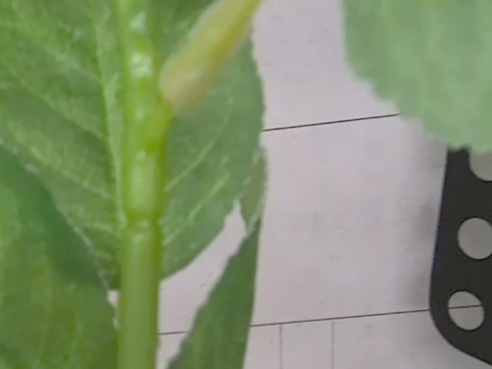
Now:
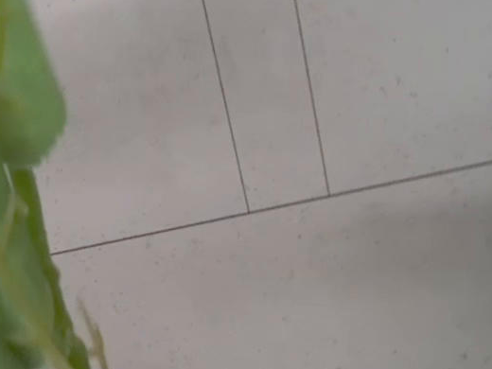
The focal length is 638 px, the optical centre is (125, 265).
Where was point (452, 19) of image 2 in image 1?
hidden
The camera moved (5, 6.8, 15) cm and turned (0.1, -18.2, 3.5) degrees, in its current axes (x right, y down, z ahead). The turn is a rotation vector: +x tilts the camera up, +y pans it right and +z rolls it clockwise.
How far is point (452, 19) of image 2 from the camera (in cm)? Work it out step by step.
Match in image 1: hidden, so can't triangulate
Depth ≈ 24.5 cm
